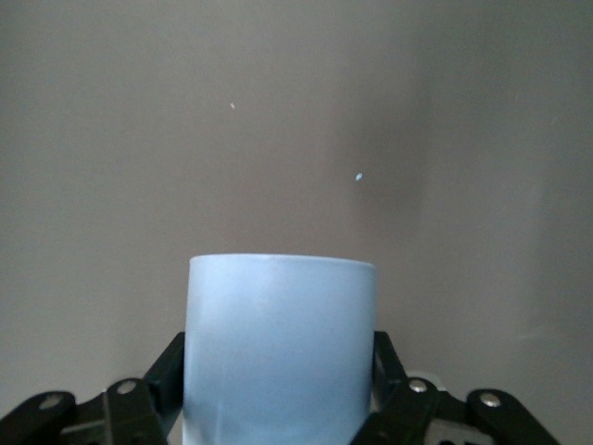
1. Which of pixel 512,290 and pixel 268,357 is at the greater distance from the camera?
pixel 512,290
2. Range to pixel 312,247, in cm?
approximately 38.5 cm
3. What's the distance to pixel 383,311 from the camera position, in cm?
approximately 38.9 cm
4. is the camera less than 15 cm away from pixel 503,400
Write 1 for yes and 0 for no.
1
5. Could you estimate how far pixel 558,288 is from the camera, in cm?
approximately 38.9 cm
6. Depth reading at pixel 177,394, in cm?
approximately 13.4 cm
